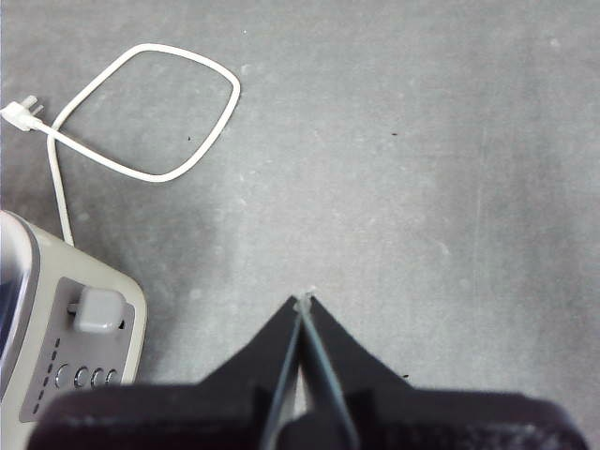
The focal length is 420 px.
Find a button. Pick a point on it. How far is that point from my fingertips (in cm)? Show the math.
Where the fingertips would meet: at (307, 305), depth ≈ 13.4 cm
Button: at (63, 374), depth ≈ 26.8 cm
Forward = object depth - fingertip depth = 26.8 - 13.4 = 13.4 cm
Right of the fingertips ≈ -15.4 cm
Down from the fingertips ≈ 6.9 cm
Straight-line distance = √(forward² + right² + down²) = √(13.4² + (-15.4)² + 6.9²) = 21.5 cm
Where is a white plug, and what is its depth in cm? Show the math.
Pixel: (17, 114)
Edge pixels: (15, 101), (34, 129)
Span in the image = √((34 - 15)² + (129 - 101)²) = 34 px
True span ≈ 3.7 cm
Distance from the camera = focal length × true span / span in the image = 420 × 3.7 / 34 = 45.7 cm
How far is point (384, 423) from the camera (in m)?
0.053
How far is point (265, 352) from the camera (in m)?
0.092
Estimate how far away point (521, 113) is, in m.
0.456
